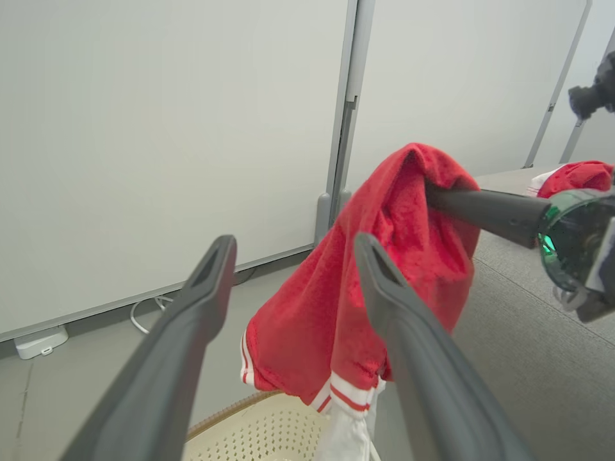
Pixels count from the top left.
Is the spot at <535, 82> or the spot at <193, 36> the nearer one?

spot at <193, 36>

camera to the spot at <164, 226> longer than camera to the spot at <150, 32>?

Yep

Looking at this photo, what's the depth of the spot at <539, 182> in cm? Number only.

47.8

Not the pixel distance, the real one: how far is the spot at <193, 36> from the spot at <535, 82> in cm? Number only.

126.5

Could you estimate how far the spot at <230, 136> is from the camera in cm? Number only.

65.8

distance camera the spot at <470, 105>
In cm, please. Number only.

102.7

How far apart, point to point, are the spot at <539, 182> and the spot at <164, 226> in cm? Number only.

70.0

